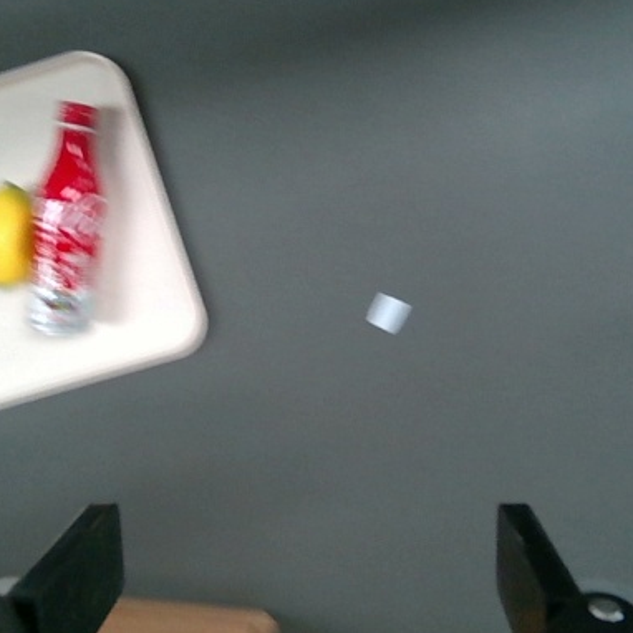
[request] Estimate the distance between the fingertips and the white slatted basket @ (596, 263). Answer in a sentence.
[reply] This photo doesn't show any white slatted basket.
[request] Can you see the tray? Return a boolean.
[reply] True
